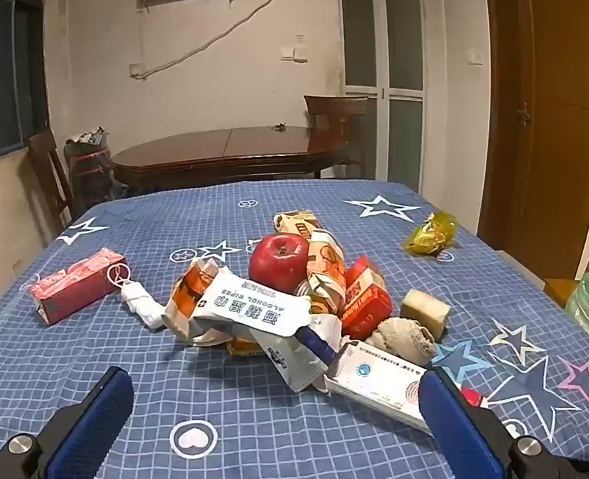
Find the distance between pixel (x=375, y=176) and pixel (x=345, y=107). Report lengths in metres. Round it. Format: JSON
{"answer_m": 0.65}
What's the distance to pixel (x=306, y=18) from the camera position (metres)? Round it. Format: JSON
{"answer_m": 2.03}
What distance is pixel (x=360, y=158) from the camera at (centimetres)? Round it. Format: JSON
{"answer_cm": 233}
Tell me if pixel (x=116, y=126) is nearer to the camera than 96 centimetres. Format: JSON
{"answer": false}
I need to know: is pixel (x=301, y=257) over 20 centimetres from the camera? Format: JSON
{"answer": true}
